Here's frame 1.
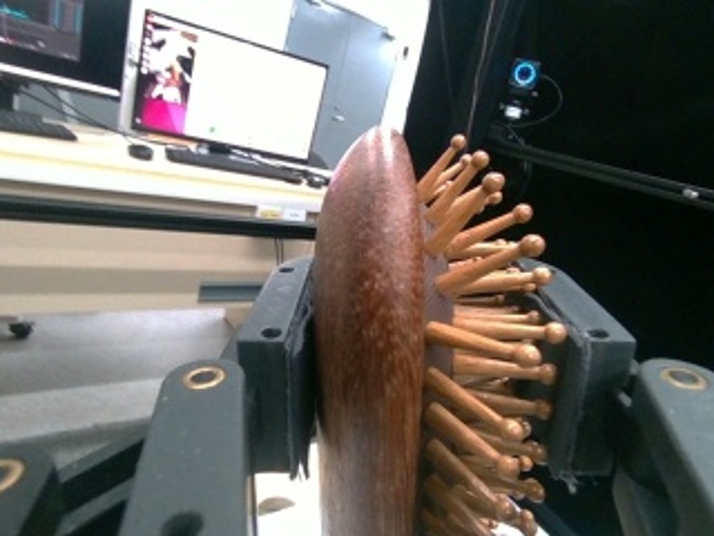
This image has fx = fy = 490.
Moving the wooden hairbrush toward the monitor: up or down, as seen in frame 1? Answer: up
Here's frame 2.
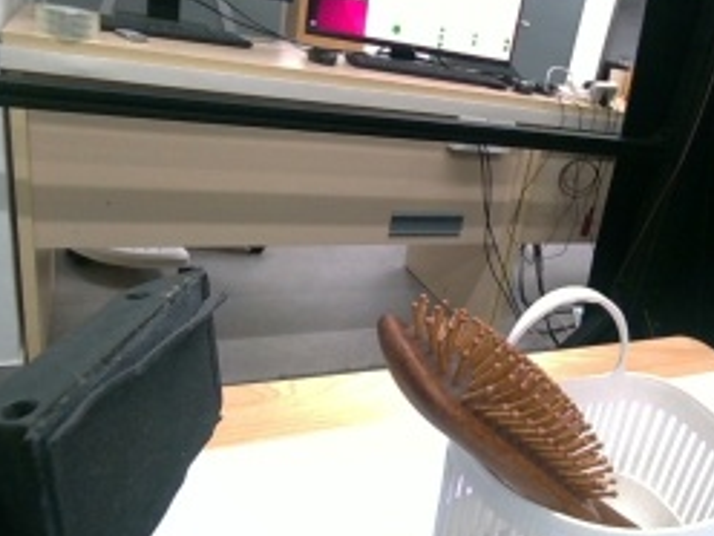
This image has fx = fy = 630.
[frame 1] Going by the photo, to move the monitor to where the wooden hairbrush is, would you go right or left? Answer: right
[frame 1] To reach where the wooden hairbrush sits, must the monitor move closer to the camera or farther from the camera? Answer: closer
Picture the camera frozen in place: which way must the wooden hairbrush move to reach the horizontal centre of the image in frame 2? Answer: left
